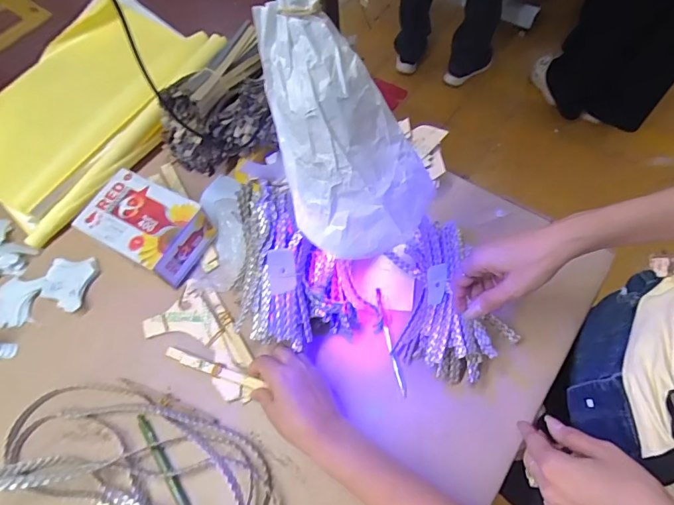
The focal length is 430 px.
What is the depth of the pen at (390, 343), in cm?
54.0
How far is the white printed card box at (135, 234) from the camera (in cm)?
60.7
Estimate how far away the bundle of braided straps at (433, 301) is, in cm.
52.9
